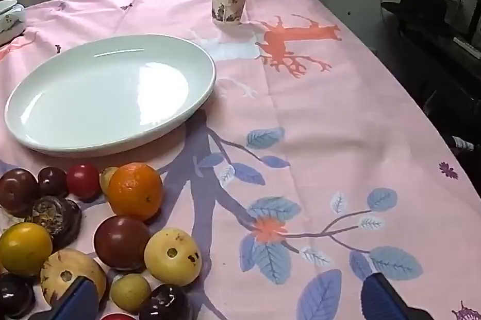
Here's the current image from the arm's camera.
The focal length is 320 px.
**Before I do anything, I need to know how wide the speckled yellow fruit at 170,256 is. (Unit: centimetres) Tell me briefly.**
The speckled yellow fruit at 170,256 is roughly 4cm across.

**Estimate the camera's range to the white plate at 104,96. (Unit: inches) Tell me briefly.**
The white plate at 104,96 is at a depth of 14in.

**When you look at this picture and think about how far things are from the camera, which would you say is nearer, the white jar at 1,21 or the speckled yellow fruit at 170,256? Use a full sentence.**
Measured from the camera, the closer of the white jar at 1,21 and the speckled yellow fruit at 170,256 is the speckled yellow fruit.

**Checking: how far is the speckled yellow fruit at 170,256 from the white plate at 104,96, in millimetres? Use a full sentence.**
The speckled yellow fruit at 170,256 and the white plate at 104,96 sit about 250mm from each other.

